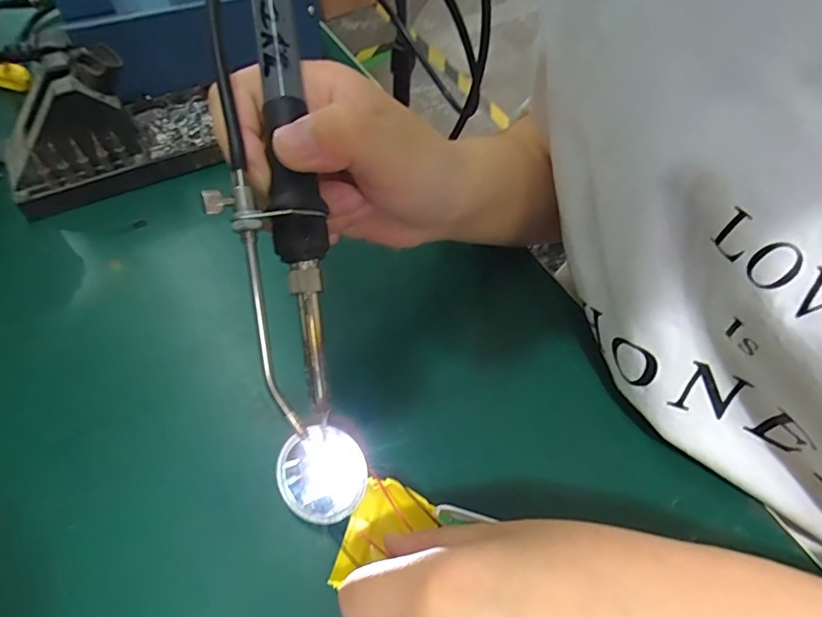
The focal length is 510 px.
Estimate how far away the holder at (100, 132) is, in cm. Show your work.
Opposite edges: (6, 155), (221, 155)
True span ≈ 15.2 cm
Apparent span = 221 - 6 = 215 px
Depth = focal length · true span / apparent span = 510 · 15.2 / 215 = 36.1 cm
